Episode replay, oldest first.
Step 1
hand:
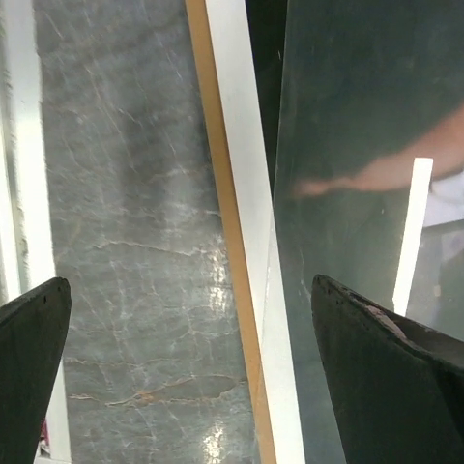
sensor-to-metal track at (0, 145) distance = 23.9 centimeters.
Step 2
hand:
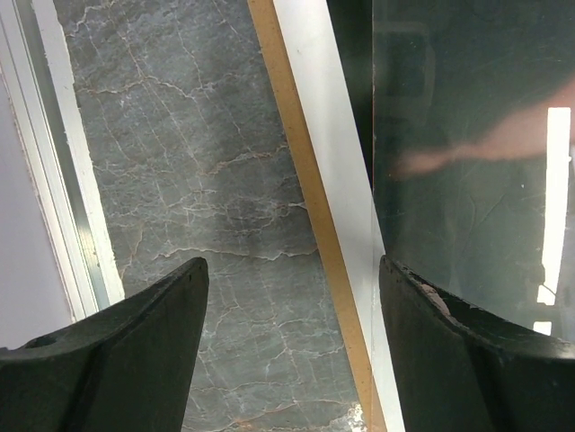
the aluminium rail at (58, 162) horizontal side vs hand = Left.
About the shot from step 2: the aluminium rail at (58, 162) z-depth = 18.9 centimeters.
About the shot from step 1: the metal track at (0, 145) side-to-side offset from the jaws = Left by 10.9 centimeters.
